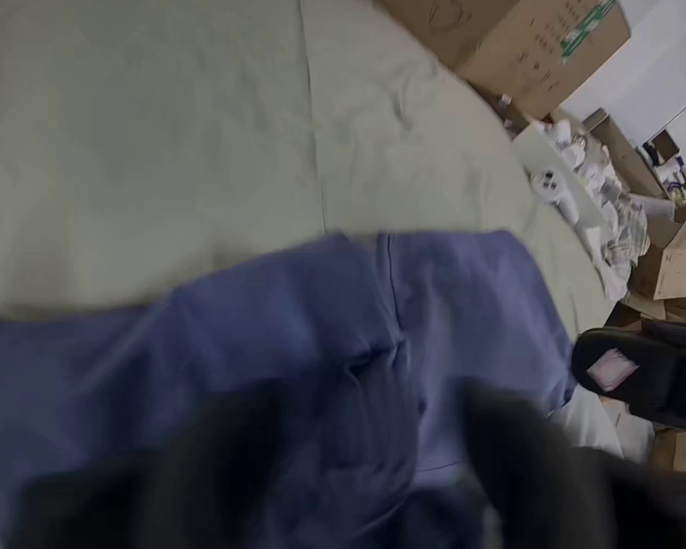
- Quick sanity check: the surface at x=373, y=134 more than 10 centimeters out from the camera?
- yes
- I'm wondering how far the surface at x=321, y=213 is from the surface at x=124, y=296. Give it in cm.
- about 13.9 centimeters
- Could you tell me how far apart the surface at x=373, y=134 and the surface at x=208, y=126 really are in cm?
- about 16.4 centimeters
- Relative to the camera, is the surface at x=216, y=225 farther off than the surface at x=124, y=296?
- yes
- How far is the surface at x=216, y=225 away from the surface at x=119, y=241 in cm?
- about 6.0 centimeters
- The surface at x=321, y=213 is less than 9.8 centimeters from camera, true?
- no
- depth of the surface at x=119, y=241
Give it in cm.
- about 14.6 centimeters
